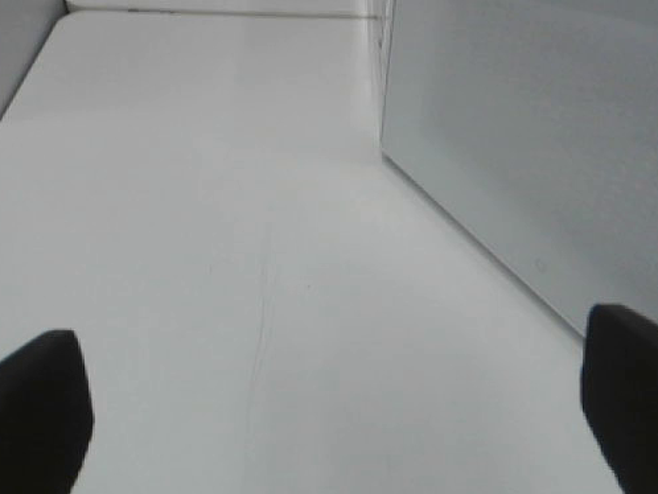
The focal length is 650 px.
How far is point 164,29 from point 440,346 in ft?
1.533

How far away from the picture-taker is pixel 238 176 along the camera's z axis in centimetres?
54.7

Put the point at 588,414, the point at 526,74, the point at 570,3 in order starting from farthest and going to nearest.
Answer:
the point at 526,74 → the point at 570,3 → the point at 588,414

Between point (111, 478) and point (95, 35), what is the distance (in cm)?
48.3

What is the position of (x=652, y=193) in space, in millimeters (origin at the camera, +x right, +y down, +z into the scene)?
(173, -29, 349)

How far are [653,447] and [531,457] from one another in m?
0.314

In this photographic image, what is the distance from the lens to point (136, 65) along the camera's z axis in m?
0.650

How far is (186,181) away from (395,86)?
189 millimetres

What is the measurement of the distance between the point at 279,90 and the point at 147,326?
28.2 centimetres

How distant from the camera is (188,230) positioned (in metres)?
0.506

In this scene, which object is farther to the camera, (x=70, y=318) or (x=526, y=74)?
(x=70, y=318)

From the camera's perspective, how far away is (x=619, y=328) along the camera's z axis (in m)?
0.108

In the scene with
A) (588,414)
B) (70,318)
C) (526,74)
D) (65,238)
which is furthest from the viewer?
(65,238)

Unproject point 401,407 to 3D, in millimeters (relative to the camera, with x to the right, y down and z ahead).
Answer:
(45, 99, 412)

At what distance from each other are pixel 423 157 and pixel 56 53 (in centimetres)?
40.2

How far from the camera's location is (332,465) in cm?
38.8

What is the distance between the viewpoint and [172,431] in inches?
15.78

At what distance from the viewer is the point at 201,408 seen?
0.410 m

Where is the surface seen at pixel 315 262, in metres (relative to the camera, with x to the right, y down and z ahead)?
(-0.010, 0.011, 0.487)

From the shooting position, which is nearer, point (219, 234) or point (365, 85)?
point (219, 234)

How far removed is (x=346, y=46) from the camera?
67.9 cm

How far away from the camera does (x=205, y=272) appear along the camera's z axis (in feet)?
1.571
